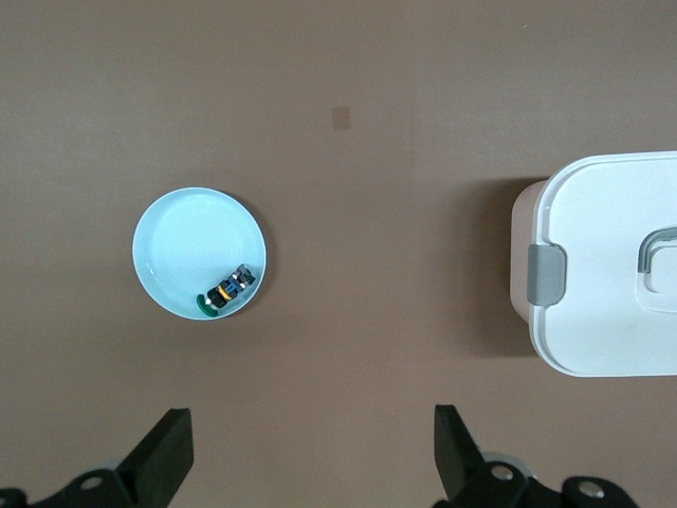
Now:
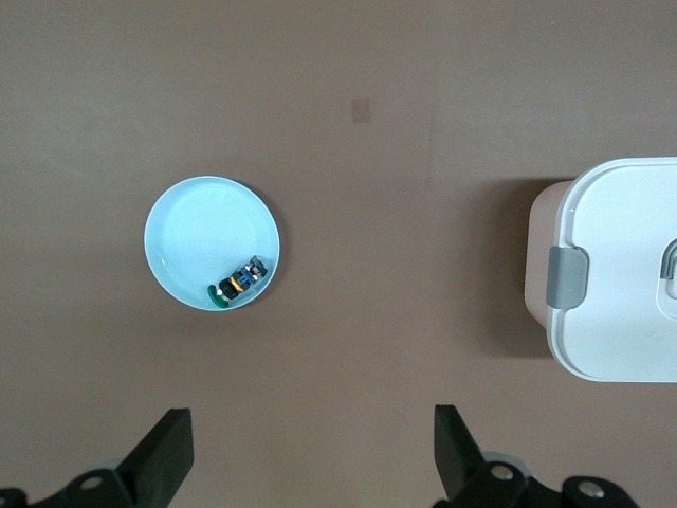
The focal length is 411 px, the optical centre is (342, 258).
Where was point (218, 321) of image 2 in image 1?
[208, 330]
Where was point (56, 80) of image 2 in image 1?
[42, 99]
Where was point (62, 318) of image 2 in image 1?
[55, 332]
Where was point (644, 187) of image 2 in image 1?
[617, 184]
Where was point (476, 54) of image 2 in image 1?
[452, 59]
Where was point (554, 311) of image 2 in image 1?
[535, 309]
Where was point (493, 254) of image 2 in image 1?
[477, 255]
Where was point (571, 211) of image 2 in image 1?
[547, 209]
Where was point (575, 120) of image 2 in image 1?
[553, 120]
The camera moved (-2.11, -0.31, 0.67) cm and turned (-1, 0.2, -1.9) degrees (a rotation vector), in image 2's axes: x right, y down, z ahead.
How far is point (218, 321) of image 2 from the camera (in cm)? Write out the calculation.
Match in image 1: (208, 330)
Lens distortion: small
Corrected for the turn = (208, 330) rotated by (1, -0.2, 1.9) degrees = (205, 318)
Shift in x = 205 - 218 = -13 px
Pixels from centre = 205 - 342 = -137 px
Depth = (focal length × move right - pixels from centre × move ahead) / shift = (411 × (-2.11) - (-137) × 0.67) / (-13) = (-867.21 - (-91.79)) / (-13) = -775.42 / (-13) = 59.6 cm
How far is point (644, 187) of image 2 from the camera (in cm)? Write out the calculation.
Match in image 1: (617, 184)
Lens distortion: small
Corrected for the turn = (617, 184) rotated by (1, -0.2, 1.9) degrees = (618, 186)
Shift in x = 618 - 644 = -26 px
Pixels from centre = 618 - 342 = 276 px
Depth = (focal length × move right - pixels from centre × move ahead) / shift = (411 × (-2.11) - 276 × 0.67) / (-26) = (-867.21 - 184.92) / (-26) = -1052.13 / (-26) = 40.5 cm
